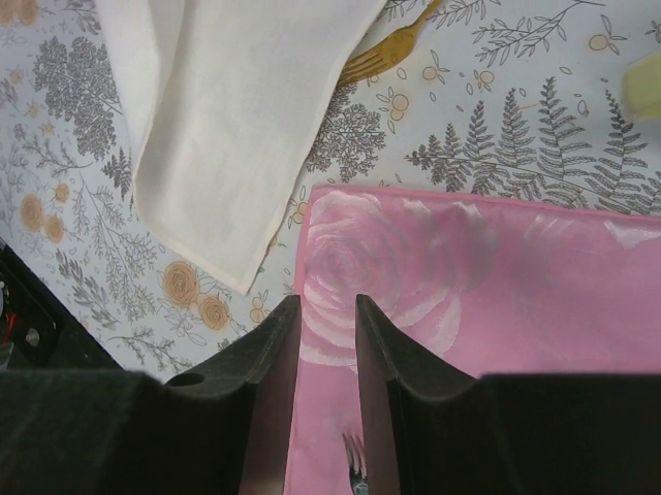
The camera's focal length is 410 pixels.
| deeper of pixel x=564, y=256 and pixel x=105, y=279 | pixel x=105, y=279 |
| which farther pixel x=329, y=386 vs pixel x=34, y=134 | pixel x=34, y=134 |
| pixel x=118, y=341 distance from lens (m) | 0.38 |
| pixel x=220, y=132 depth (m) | 0.32 |
